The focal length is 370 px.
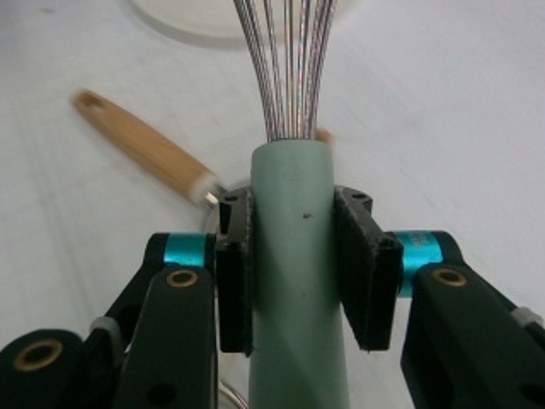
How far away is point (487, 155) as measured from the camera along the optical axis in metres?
0.231

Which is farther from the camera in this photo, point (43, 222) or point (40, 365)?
point (43, 222)

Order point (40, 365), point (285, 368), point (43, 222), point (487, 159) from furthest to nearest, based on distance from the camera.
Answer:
point (487, 159) > point (43, 222) > point (285, 368) > point (40, 365)

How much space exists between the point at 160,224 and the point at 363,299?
0.520 feet

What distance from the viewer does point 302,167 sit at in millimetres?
90

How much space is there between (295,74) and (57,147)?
0.200 meters

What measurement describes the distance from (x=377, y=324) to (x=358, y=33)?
0.261m

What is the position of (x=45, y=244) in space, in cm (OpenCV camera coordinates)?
(-13.0, 2.3, 20.3)

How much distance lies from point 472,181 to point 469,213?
0.022 m

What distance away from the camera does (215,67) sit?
0.265 metres

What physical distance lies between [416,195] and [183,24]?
0.204 m

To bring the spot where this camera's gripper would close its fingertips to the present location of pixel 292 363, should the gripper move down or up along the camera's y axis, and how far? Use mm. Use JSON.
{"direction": "down", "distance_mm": 27}

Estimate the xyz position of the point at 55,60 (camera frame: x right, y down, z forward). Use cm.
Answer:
(-16.4, -10.9, 26.9)

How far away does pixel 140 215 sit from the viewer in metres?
0.212

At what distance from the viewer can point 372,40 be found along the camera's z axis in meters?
0.278

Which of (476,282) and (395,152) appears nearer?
(476,282)

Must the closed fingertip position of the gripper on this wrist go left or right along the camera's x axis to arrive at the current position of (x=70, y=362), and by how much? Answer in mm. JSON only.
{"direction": "left", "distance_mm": 32}

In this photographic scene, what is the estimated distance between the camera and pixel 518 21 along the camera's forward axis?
0.287 m

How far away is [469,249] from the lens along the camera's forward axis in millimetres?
204

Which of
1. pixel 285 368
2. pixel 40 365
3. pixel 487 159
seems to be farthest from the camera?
pixel 487 159

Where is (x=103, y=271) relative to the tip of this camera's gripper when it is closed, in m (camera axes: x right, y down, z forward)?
(-0.096, 0.028, 0.084)

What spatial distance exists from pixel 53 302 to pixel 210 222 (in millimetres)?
93

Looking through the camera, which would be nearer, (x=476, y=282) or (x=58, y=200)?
(x=476, y=282)

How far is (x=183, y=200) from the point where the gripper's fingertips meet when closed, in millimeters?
118

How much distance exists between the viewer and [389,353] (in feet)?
0.592

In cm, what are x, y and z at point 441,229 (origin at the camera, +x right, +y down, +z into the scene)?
(9.4, 1.4, 20.9)

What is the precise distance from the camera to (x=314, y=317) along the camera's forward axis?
0.083 metres
